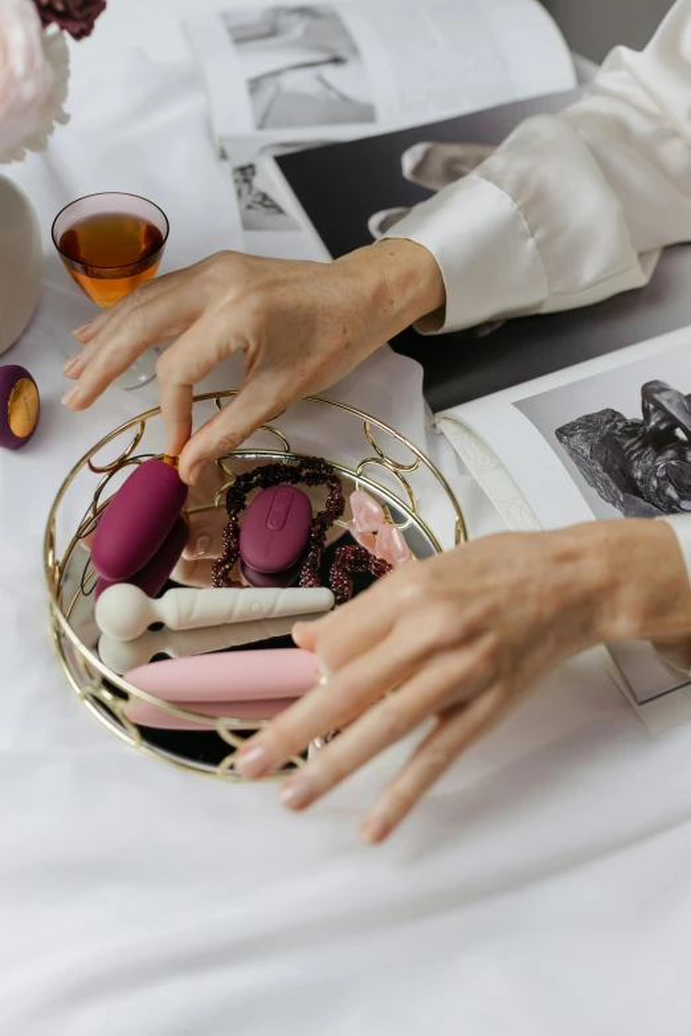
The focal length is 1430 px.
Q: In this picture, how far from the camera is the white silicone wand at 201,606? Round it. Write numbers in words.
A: twenty-eight inches
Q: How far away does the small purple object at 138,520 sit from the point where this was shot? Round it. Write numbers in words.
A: twenty-eight inches
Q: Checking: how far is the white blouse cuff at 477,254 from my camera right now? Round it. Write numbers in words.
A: thirty-three inches
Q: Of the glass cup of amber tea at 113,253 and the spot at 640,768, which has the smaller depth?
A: the spot at 640,768
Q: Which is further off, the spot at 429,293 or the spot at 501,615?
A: the spot at 429,293
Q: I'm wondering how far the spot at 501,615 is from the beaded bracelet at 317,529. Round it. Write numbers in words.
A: five inches
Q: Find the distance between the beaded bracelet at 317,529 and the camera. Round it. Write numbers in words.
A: thirty inches
